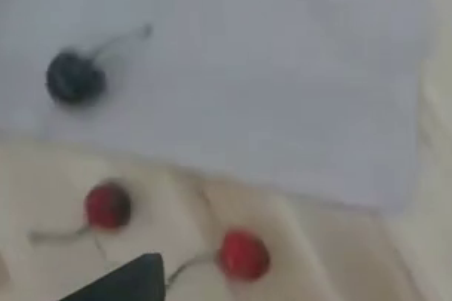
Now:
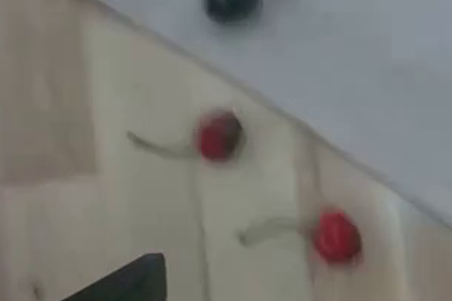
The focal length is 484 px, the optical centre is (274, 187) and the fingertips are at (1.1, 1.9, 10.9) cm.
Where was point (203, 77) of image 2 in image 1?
[78, 160]
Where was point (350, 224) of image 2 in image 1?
[252, 239]
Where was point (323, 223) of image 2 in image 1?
[226, 246]
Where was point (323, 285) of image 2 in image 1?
out of view
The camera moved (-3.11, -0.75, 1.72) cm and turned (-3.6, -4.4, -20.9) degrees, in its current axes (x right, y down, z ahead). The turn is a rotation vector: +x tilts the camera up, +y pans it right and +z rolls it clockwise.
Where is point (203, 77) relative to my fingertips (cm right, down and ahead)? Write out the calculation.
In image 1: (78, 160)
Lens distortion: small
With the camera's turn undone = (78, 160) rotated by (3.6, 4.4, 20.9) degrees = (145, 71)
Parallax in x = 145 - 203 = -58 px
Pixels from centre = 145 - 274 = -129 px
Depth = (focal length * move right - pixels from centre * move ahead) / parallax = (484 * (-3.11) - (-129) * 1.72) / (-58) = (-1505.24 - (-221.88)) / (-58) = -1283.36 / (-58) = 22.1 cm
Right of the camera = (x - centre x) * depth / focal length = (203 - 274) * 22.1 / 484 = -3.2 cm
Down from the camera = (y - centre y) * depth / focal length = (77 - 187) * 22.1 / 484 = -5.0 cm
From the fingertips = (right, down, depth) - fingertips = (-3.2, -5.0, 22.1) - (1.1, 1.9, 10.9) = (-4.3, -6.9, 11.2) cm
Between the fingers? no
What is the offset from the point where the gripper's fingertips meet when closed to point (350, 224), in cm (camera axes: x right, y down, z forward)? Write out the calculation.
In image 1: (252, 239)
Lens distortion: small
With the camera's turn undone = (252, 239) rotated by (3.6, 4.4, 20.9) degrees = (277, 204)
Parallax in x = 277 - 350 = -73 px
Pixels from centre = 277 - 274 = 3 px
Depth = (focal length * move right - pixels from centre * move ahead) / parallax = (484 * (-3.11) - 3 * 1.72) / (-73) = (-1505.24 - 5.16) / (-73) = -1510.4 / (-73) = 20.7 cm
Right of the camera = (x - centre x) * depth / focal length = (350 - 274) * 20.7 / 484 = 3.3 cm
Down from the camera = (y - centre y) * depth / focal length = (224 - 187) * 20.7 / 484 = 1.6 cm
From the fingertips = (right, down, depth) - fingertips = (3.3, 1.6, 20.7) - (1.1, 1.9, 10.9) = (2.2, -0.3, 9.8) cm
Between the fingers? no
